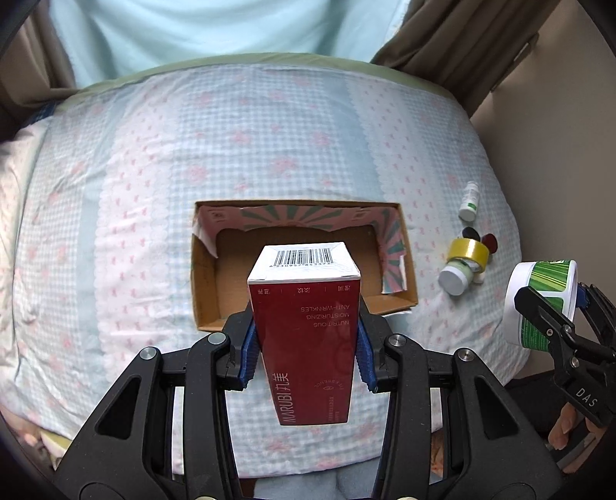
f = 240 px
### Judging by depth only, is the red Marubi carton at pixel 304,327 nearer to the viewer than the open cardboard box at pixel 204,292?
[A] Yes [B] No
A

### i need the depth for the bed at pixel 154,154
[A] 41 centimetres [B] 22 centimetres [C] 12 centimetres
A

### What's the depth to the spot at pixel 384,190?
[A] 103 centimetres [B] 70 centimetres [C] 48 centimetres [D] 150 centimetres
C

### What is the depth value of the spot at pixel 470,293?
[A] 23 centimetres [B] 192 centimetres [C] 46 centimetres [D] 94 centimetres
C

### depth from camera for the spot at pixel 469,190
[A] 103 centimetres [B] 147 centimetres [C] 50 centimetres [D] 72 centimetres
C

